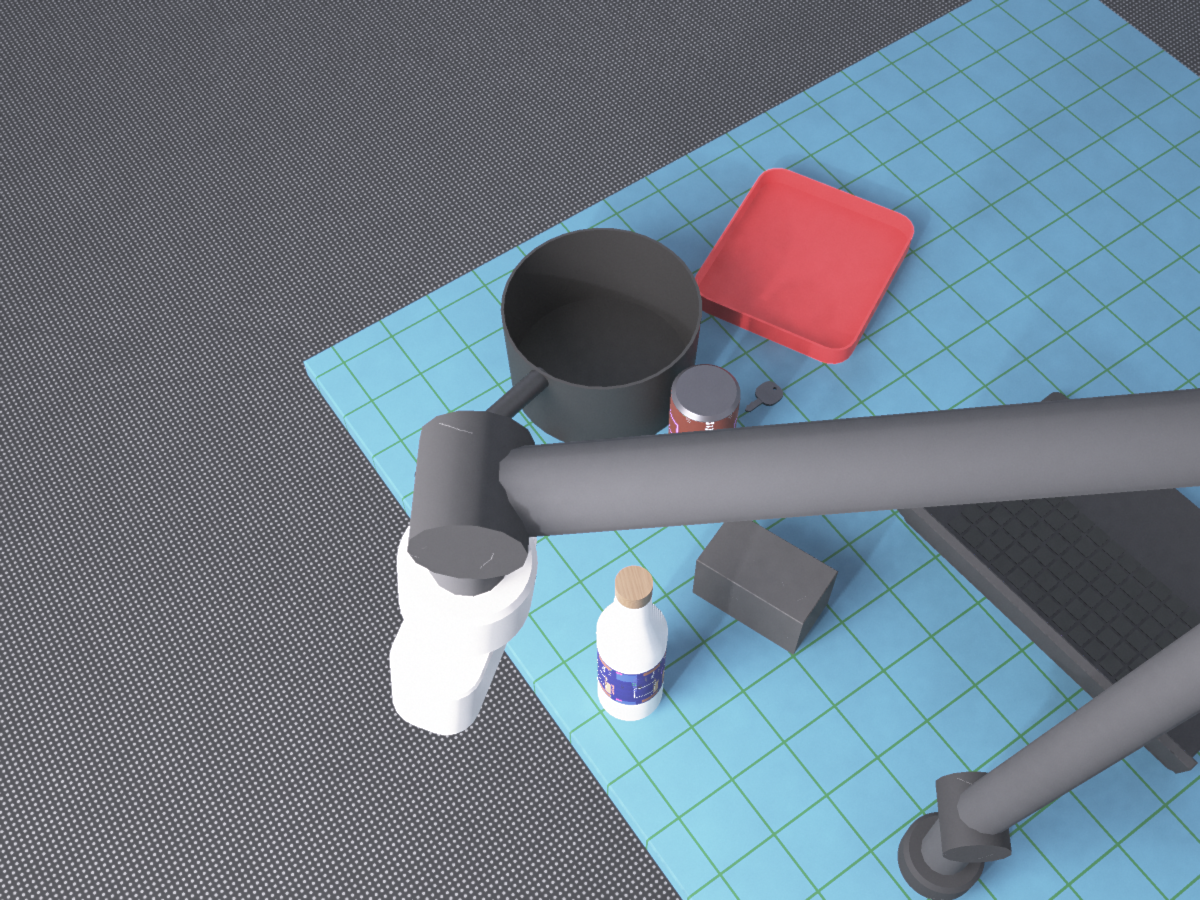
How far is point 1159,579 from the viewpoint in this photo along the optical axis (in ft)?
4.240

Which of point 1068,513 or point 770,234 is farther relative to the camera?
point 770,234

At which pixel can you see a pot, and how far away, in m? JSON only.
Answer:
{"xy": [598, 334], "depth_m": 1.455}

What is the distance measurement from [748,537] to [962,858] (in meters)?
0.343

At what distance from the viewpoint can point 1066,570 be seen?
4.254 ft

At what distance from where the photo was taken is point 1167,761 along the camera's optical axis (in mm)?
1148

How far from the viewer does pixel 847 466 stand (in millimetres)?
556

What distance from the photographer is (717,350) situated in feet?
4.751

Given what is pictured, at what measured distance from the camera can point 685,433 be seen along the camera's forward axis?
58.1cm

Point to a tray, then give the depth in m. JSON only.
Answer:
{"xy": [804, 265], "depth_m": 1.503}

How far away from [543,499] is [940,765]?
2.515ft

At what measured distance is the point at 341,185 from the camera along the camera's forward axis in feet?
8.599

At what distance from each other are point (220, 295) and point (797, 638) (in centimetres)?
159.6

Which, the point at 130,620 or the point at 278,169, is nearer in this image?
the point at 130,620

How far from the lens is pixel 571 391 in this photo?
4.253 ft

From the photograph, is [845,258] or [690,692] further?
[845,258]

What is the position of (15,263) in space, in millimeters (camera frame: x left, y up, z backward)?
(1096, 350, -2527)

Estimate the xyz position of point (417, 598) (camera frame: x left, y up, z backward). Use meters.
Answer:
(0.088, -0.071, -0.646)

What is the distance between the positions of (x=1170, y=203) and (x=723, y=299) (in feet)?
1.767
